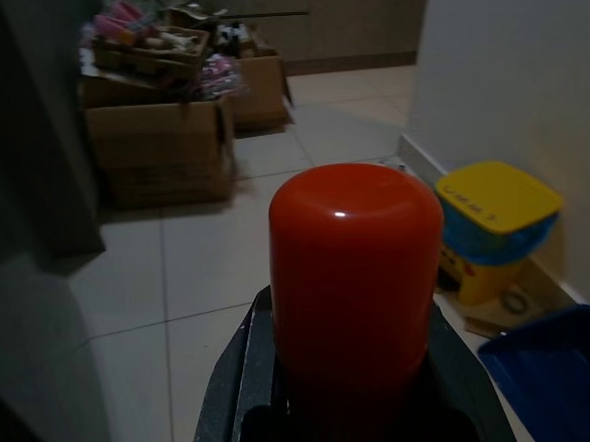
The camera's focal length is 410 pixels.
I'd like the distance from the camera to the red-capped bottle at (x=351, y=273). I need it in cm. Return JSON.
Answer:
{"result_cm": 5.9}
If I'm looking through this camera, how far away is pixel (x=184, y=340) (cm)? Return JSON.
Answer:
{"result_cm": 93.5}
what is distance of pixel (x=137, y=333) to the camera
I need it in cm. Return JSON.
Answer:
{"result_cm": 94.8}
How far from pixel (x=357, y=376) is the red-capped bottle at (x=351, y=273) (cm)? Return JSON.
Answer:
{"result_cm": 1.8}
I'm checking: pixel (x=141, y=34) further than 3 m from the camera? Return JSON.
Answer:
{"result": false}
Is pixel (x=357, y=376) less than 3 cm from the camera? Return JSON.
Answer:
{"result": false}
